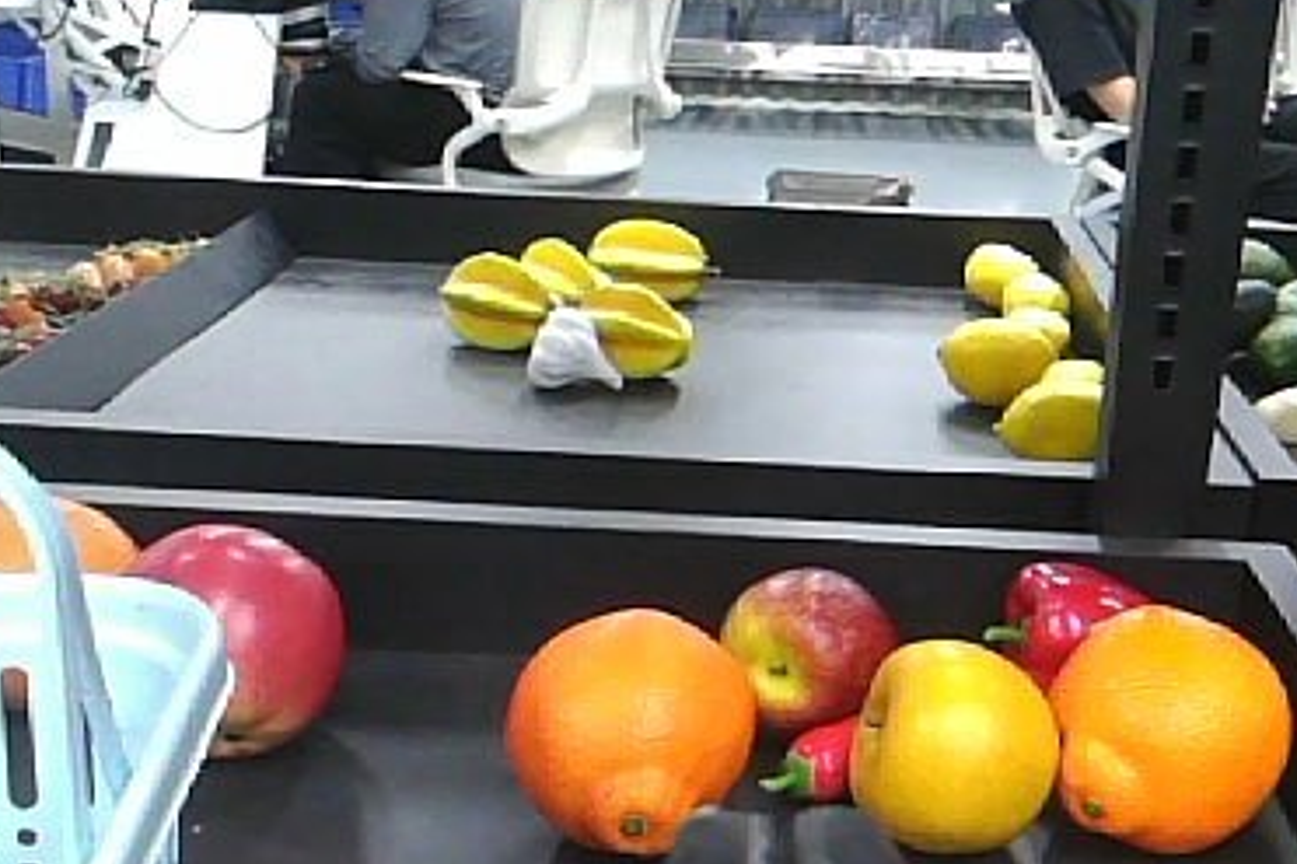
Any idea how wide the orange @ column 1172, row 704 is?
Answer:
around 9.4 centimeters
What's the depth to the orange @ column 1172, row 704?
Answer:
around 67.1 centimeters
